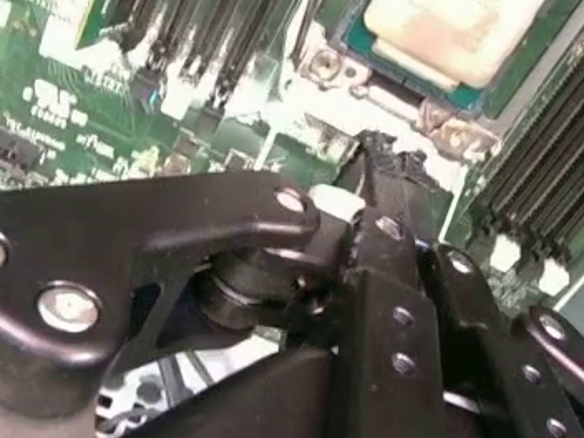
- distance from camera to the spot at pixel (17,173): 0.226 m
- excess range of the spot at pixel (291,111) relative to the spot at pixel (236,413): 0.138 m
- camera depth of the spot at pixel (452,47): 0.186 m
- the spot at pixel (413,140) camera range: 0.204 m
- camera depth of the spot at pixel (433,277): 0.123 m
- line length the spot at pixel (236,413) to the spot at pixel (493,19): 0.149 m
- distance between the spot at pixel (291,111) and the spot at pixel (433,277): 0.100 m
